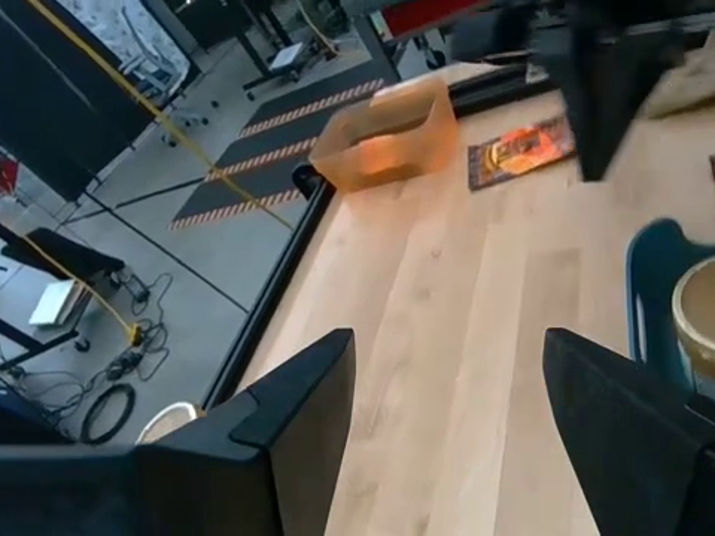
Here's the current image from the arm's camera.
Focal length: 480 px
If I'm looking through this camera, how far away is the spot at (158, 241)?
3.331m.
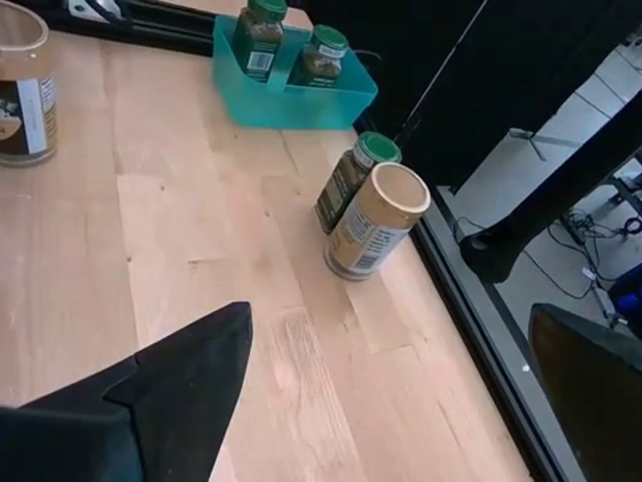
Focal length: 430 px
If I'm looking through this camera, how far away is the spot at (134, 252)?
0.367m.
